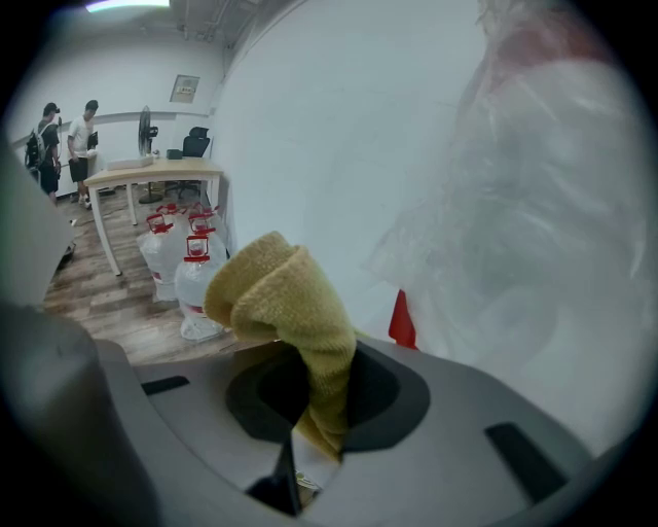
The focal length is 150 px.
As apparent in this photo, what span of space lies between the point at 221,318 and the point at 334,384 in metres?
0.079

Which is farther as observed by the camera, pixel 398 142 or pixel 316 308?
pixel 398 142

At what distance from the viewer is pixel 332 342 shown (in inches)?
2.96

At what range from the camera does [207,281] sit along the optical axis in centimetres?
60.6

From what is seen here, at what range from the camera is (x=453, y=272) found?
210 millimetres

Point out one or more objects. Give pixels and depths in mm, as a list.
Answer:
- yellow cloth (280, 300): 71 mm

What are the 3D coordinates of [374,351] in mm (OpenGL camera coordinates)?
(24, -50, -78)

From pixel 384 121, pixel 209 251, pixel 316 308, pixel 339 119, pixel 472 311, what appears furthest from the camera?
pixel 209 251

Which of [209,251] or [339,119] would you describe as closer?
[339,119]

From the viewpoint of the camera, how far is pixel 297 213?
45.6 centimetres

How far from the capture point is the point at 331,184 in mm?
352

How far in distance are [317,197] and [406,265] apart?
274 millimetres

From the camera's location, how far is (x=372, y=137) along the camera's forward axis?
0.263 metres

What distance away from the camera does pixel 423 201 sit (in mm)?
229

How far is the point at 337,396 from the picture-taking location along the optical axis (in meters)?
0.081

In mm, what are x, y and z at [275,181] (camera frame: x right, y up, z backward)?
(-211, 294, -527)

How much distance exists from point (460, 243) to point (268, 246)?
260 mm

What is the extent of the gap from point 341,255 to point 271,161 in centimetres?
48.4
